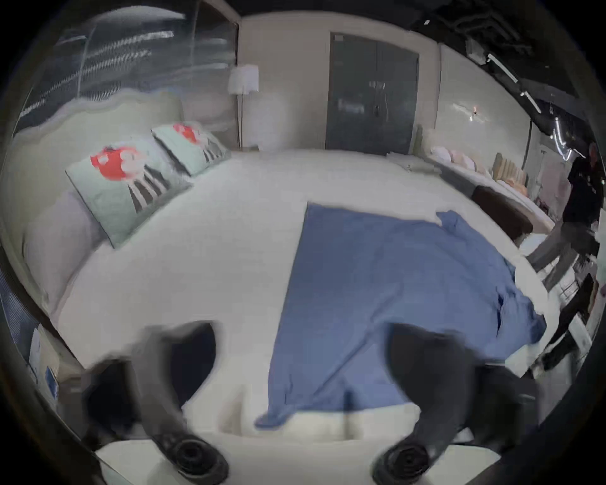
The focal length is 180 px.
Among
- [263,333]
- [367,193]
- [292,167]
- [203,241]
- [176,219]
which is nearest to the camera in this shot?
[263,333]

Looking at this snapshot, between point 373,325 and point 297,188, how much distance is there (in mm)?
491

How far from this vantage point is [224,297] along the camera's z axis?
260 millimetres

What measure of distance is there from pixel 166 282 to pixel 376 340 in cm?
36.9

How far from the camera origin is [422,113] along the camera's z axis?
6.555 feet

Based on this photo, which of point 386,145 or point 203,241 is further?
point 386,145

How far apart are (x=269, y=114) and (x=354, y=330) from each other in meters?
2.904

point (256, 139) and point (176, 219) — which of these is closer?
point (176, 219)

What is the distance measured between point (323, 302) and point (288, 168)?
2.288ft

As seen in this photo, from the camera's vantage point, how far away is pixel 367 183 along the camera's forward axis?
0.668m

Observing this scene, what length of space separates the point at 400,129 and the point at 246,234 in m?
3.106

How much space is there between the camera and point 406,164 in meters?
0.947

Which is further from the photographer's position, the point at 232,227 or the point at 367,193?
the point at 367,193

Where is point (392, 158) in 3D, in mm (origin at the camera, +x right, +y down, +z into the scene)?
(658, -623, 1129)

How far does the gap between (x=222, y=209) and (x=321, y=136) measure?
2.547 m

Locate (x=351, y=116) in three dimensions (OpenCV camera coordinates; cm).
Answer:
(71.9, -190.0, 221.7)

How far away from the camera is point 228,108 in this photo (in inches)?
71.45

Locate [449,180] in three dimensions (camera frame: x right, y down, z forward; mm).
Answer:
(1855, -781, 1694)

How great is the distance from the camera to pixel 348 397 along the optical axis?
0.499 ft

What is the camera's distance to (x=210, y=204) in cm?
50.3

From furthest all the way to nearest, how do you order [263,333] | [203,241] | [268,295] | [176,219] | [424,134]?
[424,134] > [176,219] > [203,241] > [268,295] > [263,333]

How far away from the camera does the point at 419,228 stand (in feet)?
1.370

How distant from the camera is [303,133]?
241.8cm
